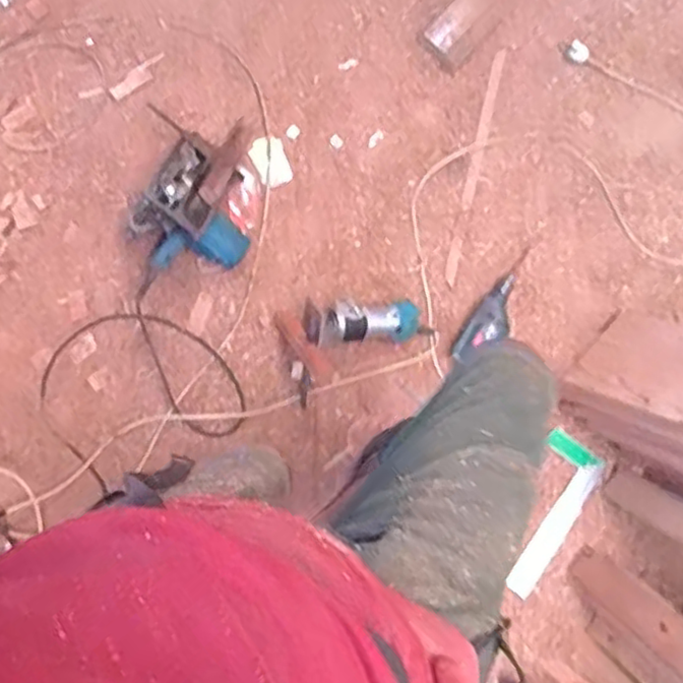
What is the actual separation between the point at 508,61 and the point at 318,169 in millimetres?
527

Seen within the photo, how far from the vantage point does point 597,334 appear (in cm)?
151.9

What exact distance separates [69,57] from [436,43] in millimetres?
859

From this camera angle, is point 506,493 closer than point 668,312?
Yes

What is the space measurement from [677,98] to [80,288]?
1.433 metres

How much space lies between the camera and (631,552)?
1.405 metres

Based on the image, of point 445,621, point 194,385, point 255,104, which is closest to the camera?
point 445,621

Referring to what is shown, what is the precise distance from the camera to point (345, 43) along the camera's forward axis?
5.464 feet

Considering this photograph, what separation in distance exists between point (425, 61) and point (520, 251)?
1.659 feet

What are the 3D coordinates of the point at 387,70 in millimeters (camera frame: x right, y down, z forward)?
(109, -637, 1649)

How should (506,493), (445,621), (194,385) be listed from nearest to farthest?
(445,621), (506,493), (194,385)

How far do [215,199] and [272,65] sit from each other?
464 millimetres

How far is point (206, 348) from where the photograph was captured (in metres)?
1.480

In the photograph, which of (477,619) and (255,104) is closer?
(477,619)

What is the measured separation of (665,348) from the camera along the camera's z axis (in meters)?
1.406

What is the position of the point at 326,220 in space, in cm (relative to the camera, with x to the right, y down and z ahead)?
(-3.3, -27.3, 157.5)

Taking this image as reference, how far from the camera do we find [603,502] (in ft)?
4.793

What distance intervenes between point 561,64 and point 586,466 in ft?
3.077

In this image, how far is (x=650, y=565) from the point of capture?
1399 mm

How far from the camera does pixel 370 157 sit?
1.593 meters

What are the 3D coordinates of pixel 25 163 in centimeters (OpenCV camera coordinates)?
(-71.1, -40.2, 157.8)

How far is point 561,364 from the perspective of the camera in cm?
148.1

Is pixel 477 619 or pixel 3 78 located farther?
pixel 3 78
